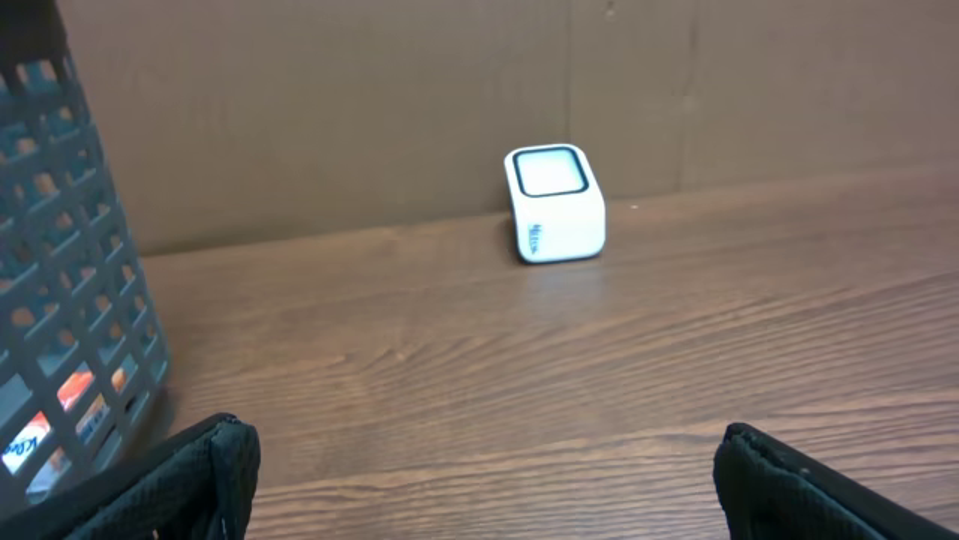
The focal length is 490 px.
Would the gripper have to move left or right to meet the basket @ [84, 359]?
Left
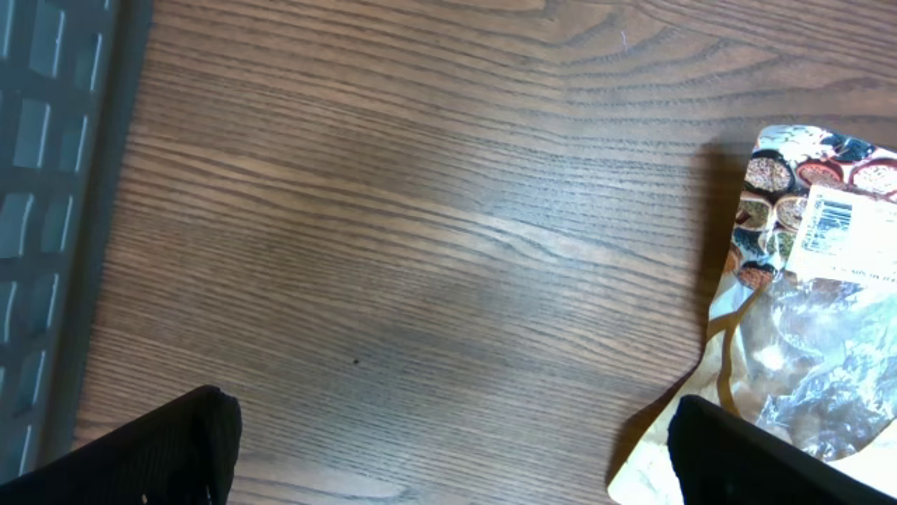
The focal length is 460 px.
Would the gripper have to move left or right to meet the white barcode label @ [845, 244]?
Right
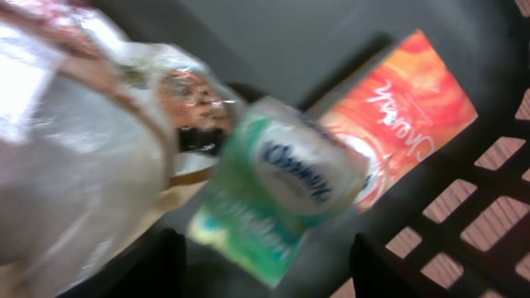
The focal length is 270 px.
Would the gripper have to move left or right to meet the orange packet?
Right
